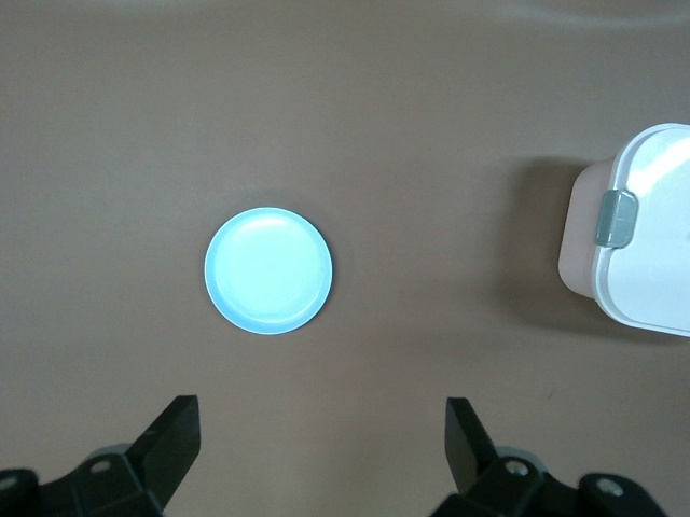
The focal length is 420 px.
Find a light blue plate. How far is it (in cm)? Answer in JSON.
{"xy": [270, 266], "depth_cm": 62.2}
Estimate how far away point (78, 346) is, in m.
0.633
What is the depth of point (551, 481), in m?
0.106
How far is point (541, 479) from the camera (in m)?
0.102
